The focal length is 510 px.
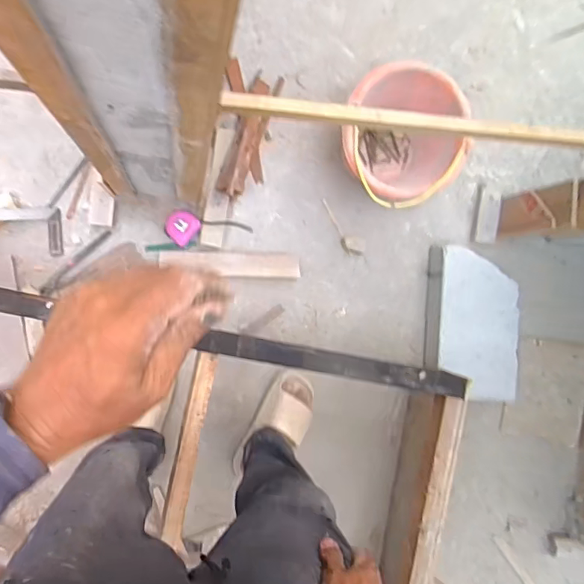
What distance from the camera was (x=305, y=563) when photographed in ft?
2.133

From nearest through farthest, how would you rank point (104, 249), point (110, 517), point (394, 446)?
point (110, 517), point (104, 249), point (394, 446)

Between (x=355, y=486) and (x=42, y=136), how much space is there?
1.185m

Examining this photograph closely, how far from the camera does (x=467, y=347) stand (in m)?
1.340

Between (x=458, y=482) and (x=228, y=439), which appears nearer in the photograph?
(x=228, y=439)

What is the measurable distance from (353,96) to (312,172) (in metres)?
0.224

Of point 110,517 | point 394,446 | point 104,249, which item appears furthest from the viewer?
point 394,446

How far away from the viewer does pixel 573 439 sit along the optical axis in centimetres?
141.6

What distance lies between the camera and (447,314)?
4.396 ft

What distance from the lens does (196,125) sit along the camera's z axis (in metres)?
0.551

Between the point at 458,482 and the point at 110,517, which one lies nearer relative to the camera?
the point at 110,517

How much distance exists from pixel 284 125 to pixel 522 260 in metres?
0.737

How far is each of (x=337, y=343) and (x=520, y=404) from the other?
476mm

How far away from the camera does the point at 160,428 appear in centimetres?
122.4

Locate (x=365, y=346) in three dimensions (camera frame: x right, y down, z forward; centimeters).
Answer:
(18.0, 14.1, 137.2)

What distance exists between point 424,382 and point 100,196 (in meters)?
0.850

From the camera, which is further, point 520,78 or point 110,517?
point 520,78

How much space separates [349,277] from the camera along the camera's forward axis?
1.335 meters

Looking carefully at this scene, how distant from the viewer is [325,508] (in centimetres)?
72.2

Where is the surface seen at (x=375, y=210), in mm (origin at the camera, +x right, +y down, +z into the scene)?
(201, -209, 1332)

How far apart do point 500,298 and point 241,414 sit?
69.2 centimetres

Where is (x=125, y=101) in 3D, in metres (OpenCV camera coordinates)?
(-0.178, -0.203, 0.512)

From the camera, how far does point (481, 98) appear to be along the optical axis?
1458 mm
